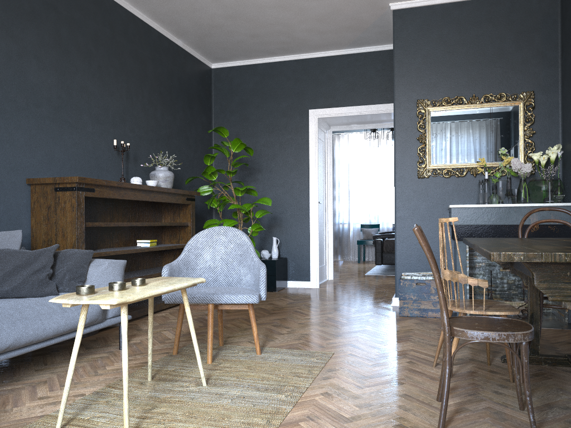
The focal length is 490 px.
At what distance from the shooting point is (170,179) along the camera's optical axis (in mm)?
4929

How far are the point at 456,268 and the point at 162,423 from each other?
2984mm

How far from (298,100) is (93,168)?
9.71 feet

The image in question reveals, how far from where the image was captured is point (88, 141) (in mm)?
4303

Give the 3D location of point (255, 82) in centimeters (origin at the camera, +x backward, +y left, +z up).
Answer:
(-656, 40, 185)

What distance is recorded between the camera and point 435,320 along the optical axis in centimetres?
414

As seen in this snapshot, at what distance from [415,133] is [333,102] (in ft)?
5.49

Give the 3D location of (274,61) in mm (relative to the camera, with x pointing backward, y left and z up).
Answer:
(-6475, 142, 2101)

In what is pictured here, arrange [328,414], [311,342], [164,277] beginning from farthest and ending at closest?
[311,342] → [164,277] → [328,414]

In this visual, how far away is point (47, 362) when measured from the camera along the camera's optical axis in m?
2.97

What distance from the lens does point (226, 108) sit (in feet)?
21.9

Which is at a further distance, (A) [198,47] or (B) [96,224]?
(A) [198,47]

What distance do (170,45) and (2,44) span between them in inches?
96.6

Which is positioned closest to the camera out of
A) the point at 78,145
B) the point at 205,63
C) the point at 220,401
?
the point at 220,401

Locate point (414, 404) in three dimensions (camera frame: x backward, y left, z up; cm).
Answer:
(-224, -58, -83)

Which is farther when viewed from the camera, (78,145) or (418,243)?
(418,243)

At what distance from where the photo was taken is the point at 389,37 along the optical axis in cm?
579

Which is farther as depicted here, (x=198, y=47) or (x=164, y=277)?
(x=198, y=47)

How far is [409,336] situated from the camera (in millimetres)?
3564

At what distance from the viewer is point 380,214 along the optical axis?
10580mm

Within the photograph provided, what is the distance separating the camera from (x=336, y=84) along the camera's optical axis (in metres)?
6.25

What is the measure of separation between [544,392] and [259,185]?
4635mm

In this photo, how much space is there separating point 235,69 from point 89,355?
4585mm
